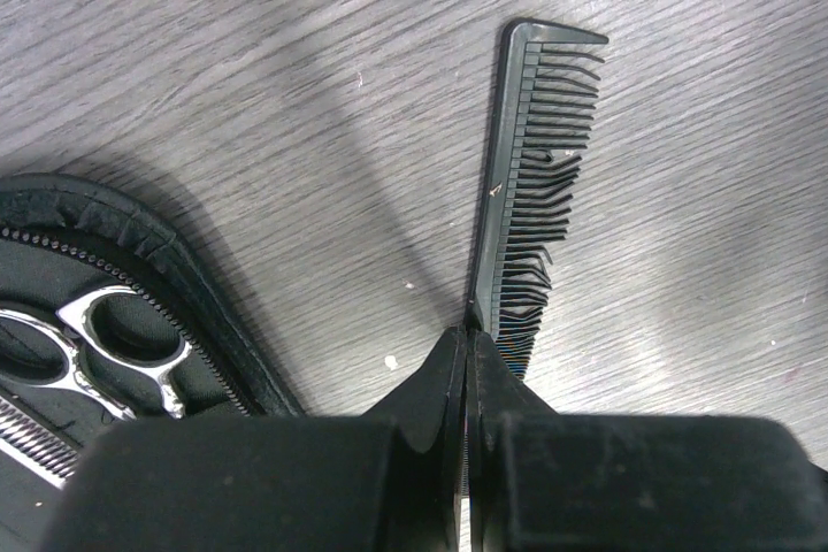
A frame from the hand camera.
To line the gripper up with the scissors, it needs to move 0.09m left.
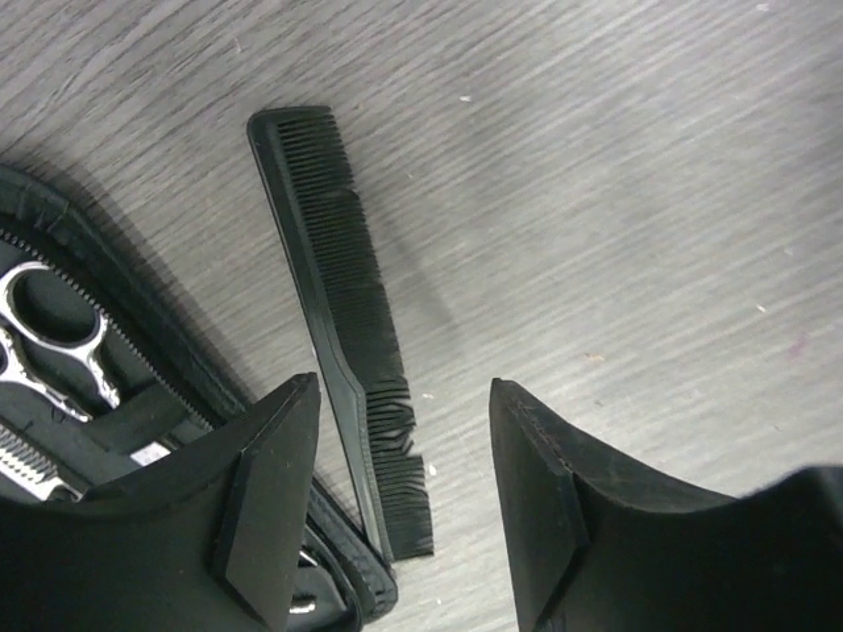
To line the gripper up with the scissors, it needs to move 0.11m left.
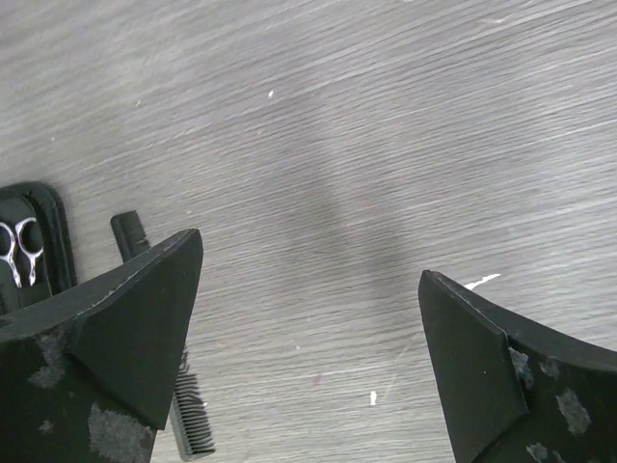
To line the gripper up with the scissors, it needs to move 0.21m left.
